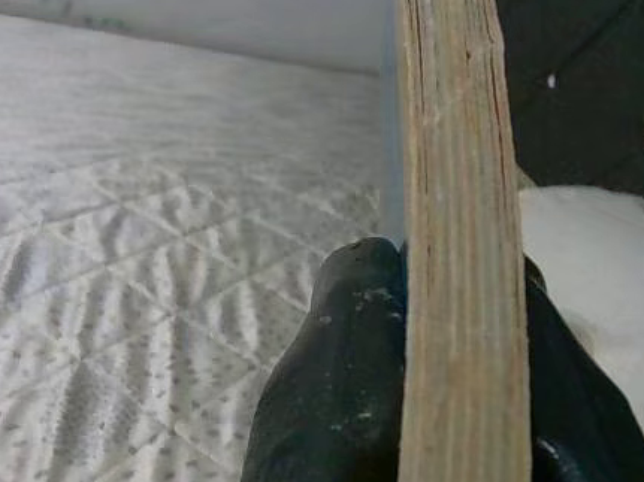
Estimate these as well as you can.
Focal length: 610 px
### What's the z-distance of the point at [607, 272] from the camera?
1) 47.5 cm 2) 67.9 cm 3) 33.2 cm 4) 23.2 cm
1

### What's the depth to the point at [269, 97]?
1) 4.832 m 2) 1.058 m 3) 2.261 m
2

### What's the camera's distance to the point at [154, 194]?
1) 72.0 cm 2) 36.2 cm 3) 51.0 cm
1

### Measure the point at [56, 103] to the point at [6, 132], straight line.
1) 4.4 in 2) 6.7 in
1

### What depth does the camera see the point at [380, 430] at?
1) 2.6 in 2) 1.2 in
1

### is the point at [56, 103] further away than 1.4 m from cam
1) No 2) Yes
1

